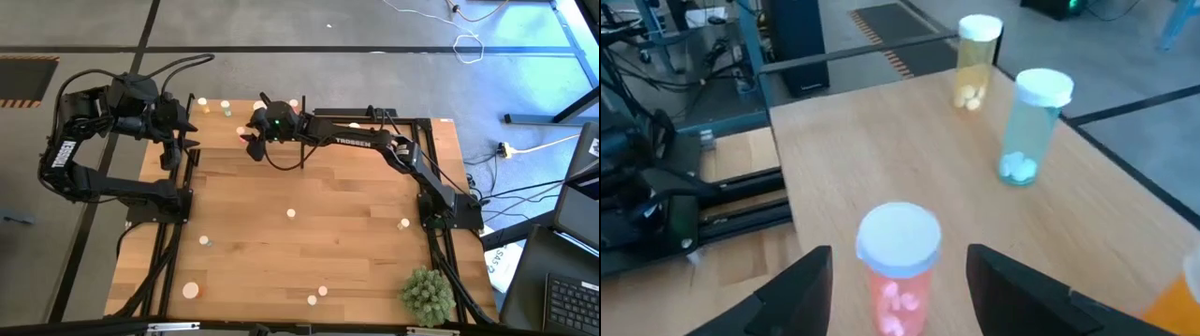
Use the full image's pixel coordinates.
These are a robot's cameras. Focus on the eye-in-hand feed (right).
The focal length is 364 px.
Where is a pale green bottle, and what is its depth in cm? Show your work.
Pixel: (1030, 127)
Opposite edges: (1022, 186), (1047, 68)
Size in pixels = √((1047 - 1022)² + (186 - 68)²) = 121 px
Real size ≈ 6.6 cm
Distance = focal length · real size / size in pixels = 364 · 6.6 / 121 = 19.9 cm
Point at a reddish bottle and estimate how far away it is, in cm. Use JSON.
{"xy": [897, 285], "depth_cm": 12.4}
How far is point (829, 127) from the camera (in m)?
0.27
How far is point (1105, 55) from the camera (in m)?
2.32
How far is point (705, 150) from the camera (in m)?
0.48
